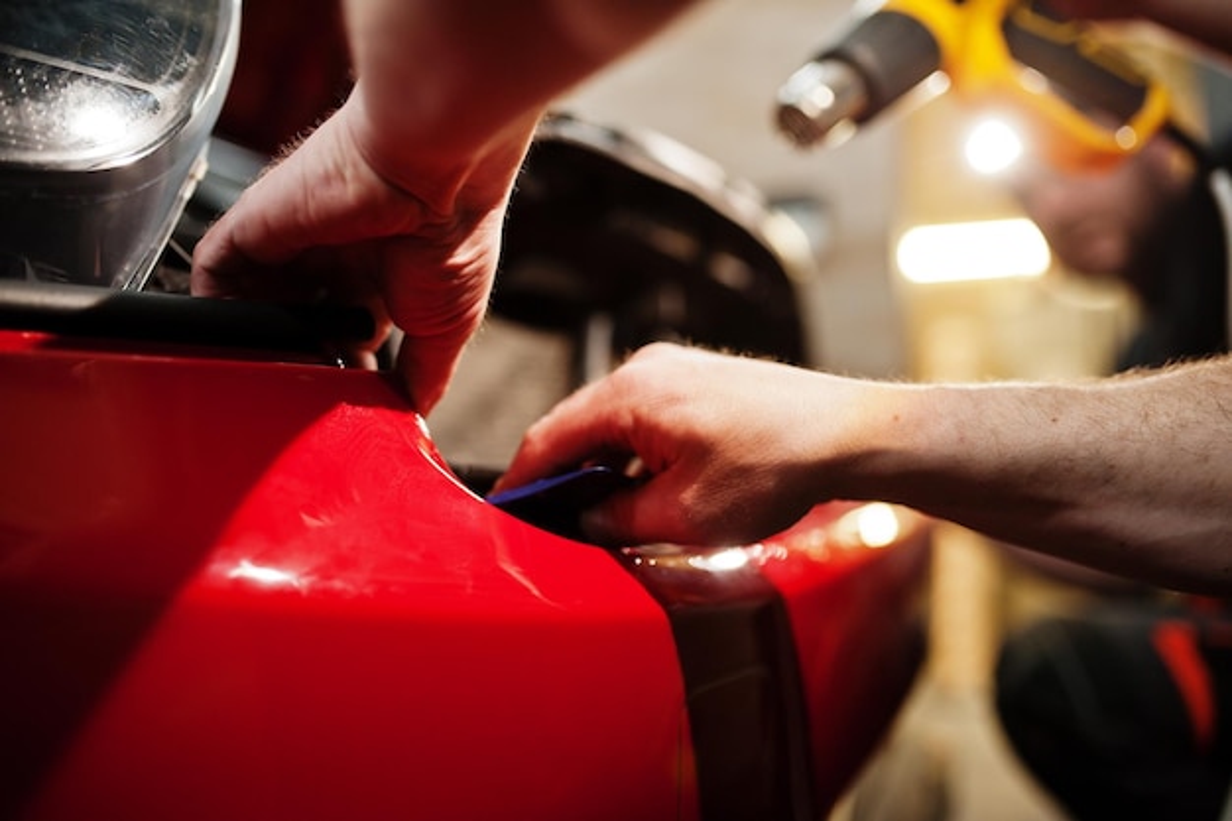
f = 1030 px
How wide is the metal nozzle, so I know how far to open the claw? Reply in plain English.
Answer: About 0.033 meters.
